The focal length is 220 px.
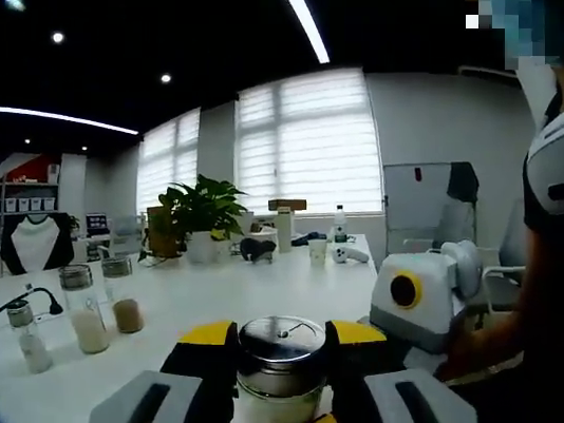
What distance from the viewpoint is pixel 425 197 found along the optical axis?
1.66 meters

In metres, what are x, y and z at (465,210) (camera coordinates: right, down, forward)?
(1.611, -0.039, 1.464)

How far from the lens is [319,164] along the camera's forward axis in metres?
2.32

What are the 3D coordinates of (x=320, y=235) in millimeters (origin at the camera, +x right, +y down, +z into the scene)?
(219, 137, 1246)

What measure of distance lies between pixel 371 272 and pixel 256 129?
2409 mm

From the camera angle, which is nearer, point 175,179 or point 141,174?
point 175,179

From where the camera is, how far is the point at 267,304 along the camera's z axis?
0.42m

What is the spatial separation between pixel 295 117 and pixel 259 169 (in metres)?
0.75

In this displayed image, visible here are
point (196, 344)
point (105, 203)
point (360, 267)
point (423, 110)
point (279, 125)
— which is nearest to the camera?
point (196, 344)

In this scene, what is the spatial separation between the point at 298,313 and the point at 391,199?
5.639 ft

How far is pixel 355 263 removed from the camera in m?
0.75

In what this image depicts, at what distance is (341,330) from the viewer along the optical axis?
86mm

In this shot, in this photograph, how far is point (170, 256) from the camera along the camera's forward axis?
0.93 m

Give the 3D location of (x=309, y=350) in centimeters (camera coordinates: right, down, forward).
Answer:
(1.2, 6.0, 8.1)

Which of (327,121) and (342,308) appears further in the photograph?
(327,121)

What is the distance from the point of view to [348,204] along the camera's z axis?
7.208 ft

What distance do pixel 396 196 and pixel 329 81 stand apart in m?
1.56

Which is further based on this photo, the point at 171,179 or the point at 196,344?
the point at 171,179

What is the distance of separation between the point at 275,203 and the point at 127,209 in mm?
3567

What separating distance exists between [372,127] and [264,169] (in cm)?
130.5

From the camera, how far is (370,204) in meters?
2.10

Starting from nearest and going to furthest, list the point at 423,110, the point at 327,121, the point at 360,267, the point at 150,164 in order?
the point at 360,267, the point at 423,110, the point at 327,121, the point at 150,164

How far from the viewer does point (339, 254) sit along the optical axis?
30.07 inches
